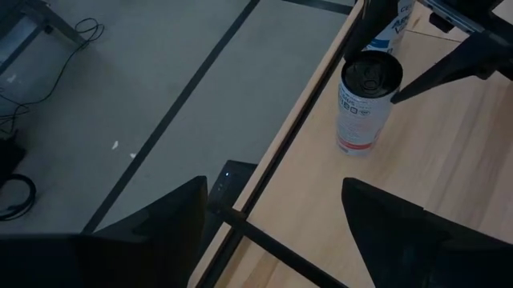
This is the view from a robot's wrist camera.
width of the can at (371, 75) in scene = 2 inches.
